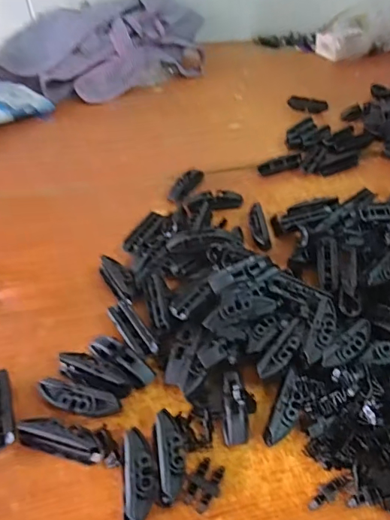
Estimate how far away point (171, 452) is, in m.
0.335
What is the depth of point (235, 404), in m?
0.361
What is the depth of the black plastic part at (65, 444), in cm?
34.7
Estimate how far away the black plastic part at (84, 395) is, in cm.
37.0
